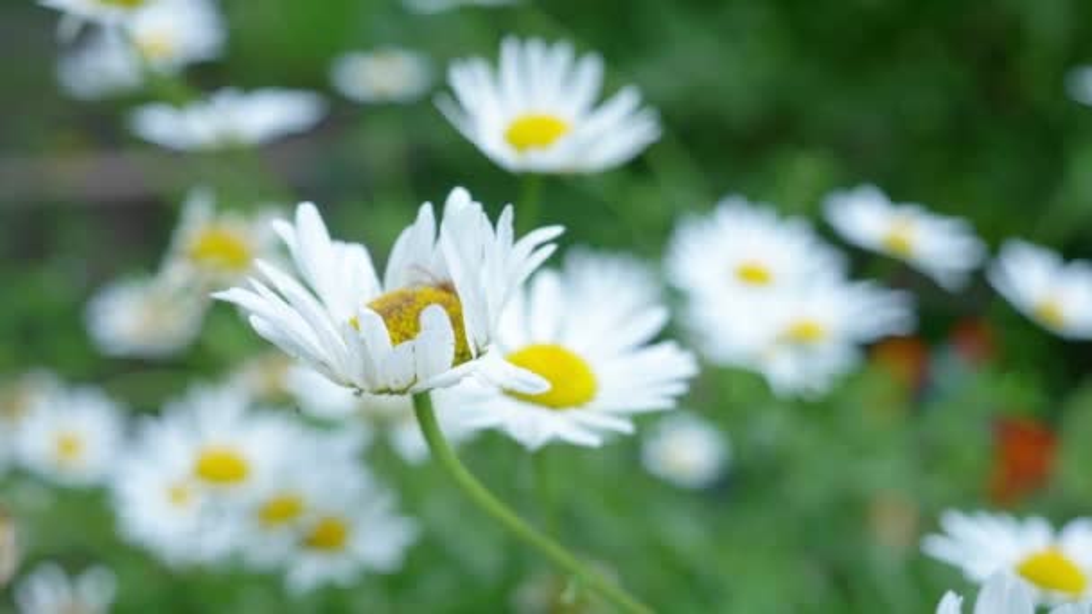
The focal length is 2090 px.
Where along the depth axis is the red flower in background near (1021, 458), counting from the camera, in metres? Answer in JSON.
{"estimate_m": 0.635}
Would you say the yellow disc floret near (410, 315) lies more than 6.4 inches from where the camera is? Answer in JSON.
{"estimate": true}
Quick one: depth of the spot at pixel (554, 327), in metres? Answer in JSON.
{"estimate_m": 0.396}
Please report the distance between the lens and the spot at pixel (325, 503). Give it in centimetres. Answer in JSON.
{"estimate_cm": 50.5}
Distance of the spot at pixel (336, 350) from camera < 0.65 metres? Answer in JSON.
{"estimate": true}
